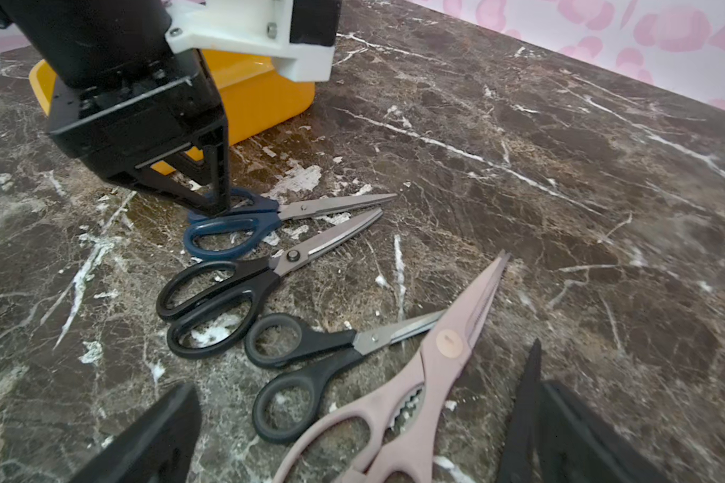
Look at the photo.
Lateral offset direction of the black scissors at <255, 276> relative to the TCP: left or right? Left.
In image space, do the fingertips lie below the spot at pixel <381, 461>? No.
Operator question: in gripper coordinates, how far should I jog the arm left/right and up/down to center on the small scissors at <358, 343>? 0.2 cm to the left, 8.2 cm down.
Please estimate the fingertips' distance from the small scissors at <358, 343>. 12.6 cm.
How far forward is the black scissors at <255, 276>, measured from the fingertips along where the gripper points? 13.4 cm.
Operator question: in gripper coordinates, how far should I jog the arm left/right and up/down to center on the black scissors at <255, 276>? 7.3 cm to the left, 6.4 cm down.
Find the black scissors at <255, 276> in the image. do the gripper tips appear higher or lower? Lower.
